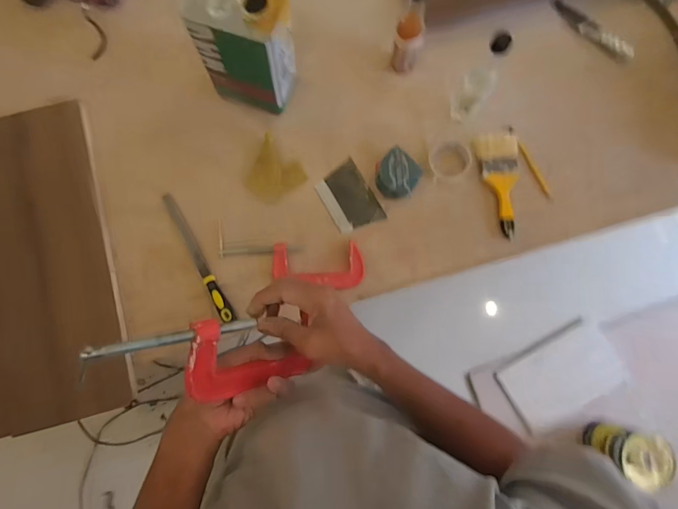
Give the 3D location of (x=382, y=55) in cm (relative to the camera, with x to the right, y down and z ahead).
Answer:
(9.7, -44.4, 85.0)

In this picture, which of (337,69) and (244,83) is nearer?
(244,83)

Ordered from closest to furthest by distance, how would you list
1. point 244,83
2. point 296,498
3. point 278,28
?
1. point 296,498
2. point 278,28
3. point 244,83

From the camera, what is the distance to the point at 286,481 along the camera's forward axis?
1.026ft

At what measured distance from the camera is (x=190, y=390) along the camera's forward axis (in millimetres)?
380

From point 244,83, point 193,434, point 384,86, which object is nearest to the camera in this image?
point 193,434

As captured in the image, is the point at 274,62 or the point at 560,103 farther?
the point at 560,103

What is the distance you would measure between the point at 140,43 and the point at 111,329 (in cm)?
58.6

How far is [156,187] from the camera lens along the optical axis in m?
0.764

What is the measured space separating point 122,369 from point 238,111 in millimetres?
542

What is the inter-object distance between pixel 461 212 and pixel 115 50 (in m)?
0.802

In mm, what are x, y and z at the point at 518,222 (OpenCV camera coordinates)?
(352, -62, 751)

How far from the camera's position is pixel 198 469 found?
1.321 feet

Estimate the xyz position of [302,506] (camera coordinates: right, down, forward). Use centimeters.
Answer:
(-2.7, 18.3, 27.5)

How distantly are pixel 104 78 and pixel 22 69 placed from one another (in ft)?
1.037

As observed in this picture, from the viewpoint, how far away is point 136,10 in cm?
80.4

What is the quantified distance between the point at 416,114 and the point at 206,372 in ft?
2.183

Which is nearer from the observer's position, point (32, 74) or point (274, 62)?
point (274, 62)

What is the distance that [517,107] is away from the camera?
0.789 m

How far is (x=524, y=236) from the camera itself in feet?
2.467

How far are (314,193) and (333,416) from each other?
0.471 metres

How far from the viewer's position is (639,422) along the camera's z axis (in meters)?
1.330

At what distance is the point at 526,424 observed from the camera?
137.9 cm
